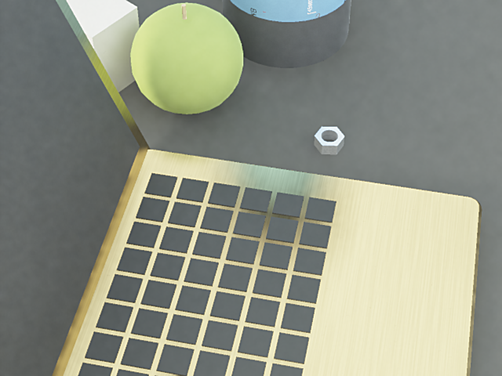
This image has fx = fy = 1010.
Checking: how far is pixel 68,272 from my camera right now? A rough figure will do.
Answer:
524 mm.
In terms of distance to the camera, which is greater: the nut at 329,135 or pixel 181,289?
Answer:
The nut at 329,135.
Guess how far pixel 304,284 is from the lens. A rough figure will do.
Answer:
549 mm.
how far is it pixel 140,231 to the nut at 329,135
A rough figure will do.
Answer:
141 mm.
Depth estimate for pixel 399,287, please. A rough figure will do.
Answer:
549 mm.
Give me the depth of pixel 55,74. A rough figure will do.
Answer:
526 mm.
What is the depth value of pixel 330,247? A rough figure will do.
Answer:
567 mm.
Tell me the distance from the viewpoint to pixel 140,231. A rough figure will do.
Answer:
573 mm.
